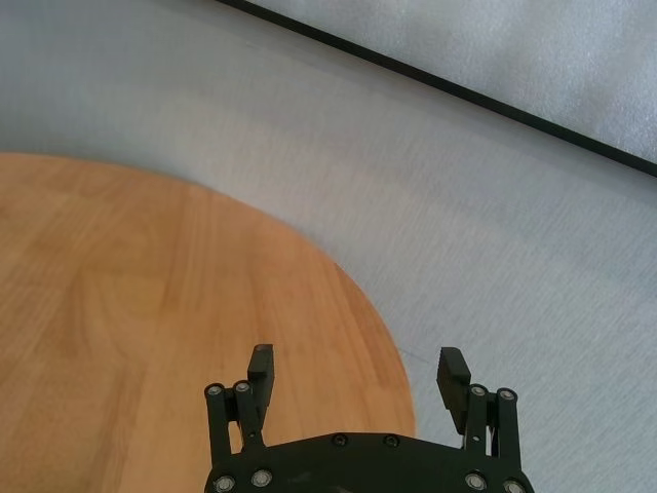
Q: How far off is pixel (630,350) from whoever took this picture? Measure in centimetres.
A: 51.9 cm
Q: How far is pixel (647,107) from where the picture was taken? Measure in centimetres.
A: 39.7 cm
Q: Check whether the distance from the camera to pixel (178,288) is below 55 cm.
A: yes
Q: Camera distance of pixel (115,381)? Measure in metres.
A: 0.281 m
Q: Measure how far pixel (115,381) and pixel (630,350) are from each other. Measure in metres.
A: 0.593 m
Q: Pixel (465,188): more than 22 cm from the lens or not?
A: yes
